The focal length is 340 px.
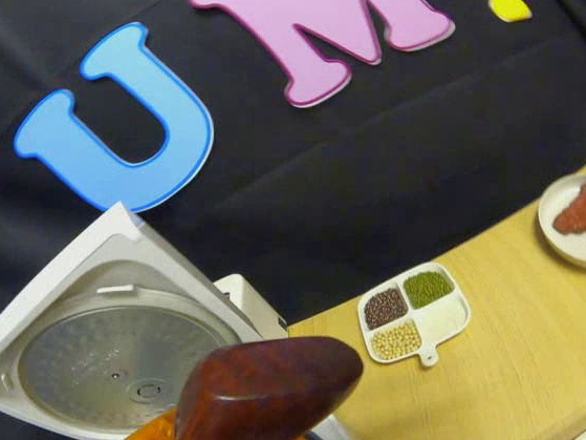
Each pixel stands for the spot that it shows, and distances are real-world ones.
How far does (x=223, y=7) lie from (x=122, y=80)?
0.204m

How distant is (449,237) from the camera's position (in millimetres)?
637

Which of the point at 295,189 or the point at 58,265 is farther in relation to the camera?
the point at 295,189

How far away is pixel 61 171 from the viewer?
44.1 cm

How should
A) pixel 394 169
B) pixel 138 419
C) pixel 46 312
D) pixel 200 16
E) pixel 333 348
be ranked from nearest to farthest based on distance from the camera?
pixel 333 348
pixel 46 312
pixel 138 419
pixel 200 16
pixel 394 169

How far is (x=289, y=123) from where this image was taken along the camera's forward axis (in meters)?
0.514

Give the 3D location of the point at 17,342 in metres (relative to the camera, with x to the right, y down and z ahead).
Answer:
(-0.187, 0.094, 0.159)

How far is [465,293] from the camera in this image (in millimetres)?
463

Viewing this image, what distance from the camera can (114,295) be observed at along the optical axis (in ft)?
0.600

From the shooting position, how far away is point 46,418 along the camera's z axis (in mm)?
188

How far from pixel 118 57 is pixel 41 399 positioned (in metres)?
0.519

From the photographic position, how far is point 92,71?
0.405 metres

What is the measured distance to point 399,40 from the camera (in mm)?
466

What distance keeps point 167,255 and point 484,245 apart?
1.731 feet

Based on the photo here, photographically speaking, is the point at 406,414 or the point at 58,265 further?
the point at 406,414

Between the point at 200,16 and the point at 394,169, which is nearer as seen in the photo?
the point at 200,16

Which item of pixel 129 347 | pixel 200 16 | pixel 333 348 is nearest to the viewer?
pixel 333 348

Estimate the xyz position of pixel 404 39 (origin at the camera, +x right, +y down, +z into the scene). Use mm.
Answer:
(207, -338, 465)

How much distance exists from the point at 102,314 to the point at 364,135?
0.484 metres

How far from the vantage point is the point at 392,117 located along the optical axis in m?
0.524

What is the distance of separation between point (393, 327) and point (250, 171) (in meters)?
0.358

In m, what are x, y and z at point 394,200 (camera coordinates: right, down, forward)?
(0.186, -0.044, 0.592)

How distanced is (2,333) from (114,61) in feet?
1.499
